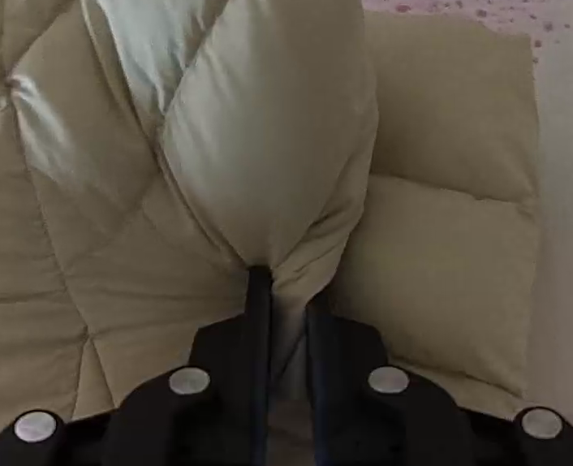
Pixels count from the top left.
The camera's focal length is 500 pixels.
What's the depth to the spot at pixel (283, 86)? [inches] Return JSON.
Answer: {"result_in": 4.1}
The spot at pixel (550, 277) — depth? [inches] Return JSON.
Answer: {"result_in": 5.9}
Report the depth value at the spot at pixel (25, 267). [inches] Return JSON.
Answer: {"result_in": 5.6}
